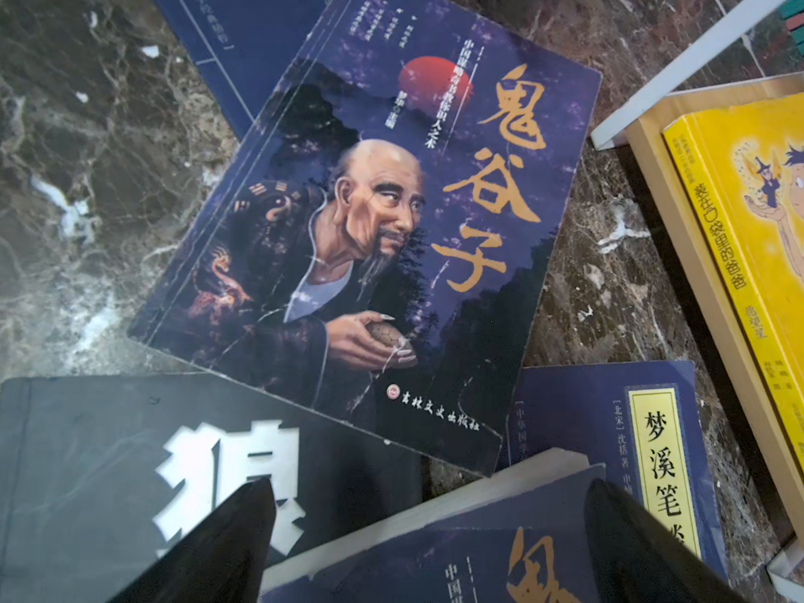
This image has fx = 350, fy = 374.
**Which of the two gets the larger horizontal pixel coordinate, the yellow book at [795, 220] or the top navy book at [349, 285]?
A: the yellow book B: the top navy book**
A: the yellow book

**To line up the gripper with the yellow book at [795, 220], which way, right or left, should the yellow book at [795, 220] be moved in the camera's view?
A: left B: right**
A: left

